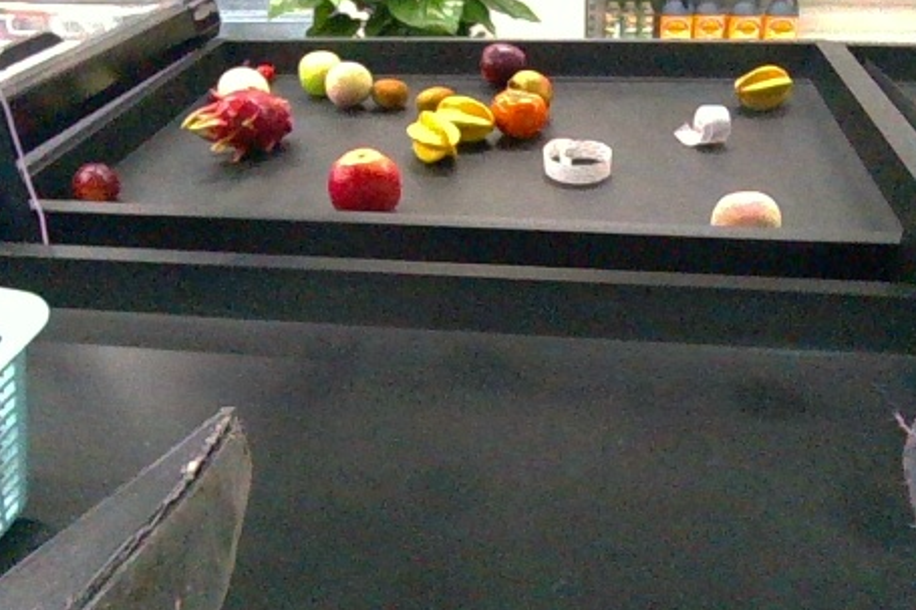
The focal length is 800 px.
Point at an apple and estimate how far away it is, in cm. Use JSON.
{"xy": [365, 184], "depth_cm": 102.9}
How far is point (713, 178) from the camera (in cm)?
112.2
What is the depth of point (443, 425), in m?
0.71
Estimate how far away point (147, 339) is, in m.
0.82
